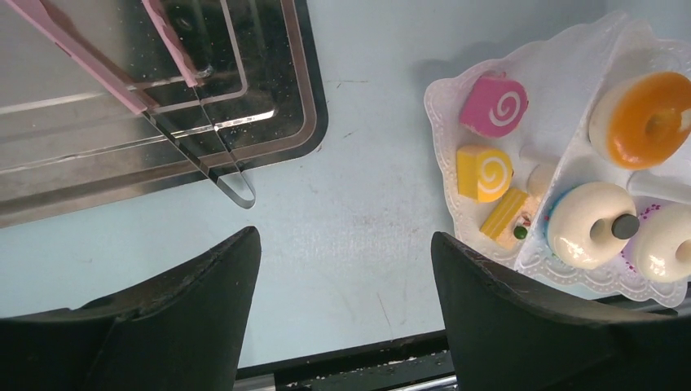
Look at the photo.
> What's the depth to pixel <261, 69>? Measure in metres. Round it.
~0.31 metres
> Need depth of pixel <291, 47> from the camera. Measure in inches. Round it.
~12 inches
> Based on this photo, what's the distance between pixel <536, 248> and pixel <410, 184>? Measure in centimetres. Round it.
~15 centimetres
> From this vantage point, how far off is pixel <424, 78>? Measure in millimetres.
~350 millimetres
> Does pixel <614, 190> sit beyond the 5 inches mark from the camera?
yes
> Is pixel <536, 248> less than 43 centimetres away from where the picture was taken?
yes
